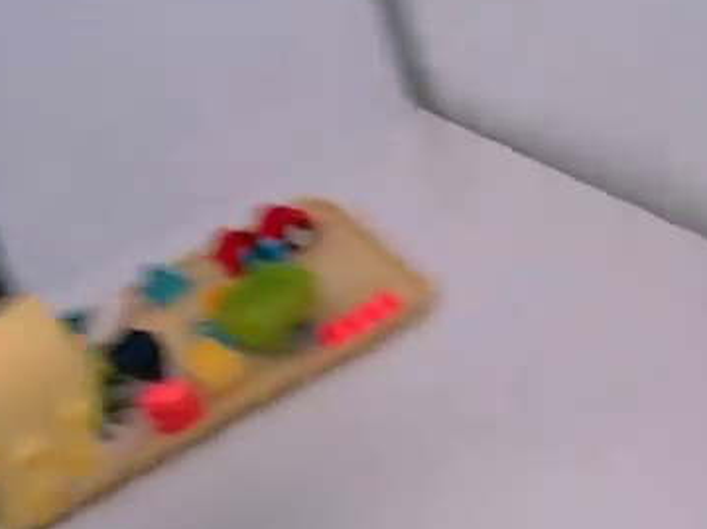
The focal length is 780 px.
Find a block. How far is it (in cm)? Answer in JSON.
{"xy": [170, 404], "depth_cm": 53.2}
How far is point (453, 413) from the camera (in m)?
0.490
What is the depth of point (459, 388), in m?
0.507
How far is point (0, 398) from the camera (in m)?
0.166
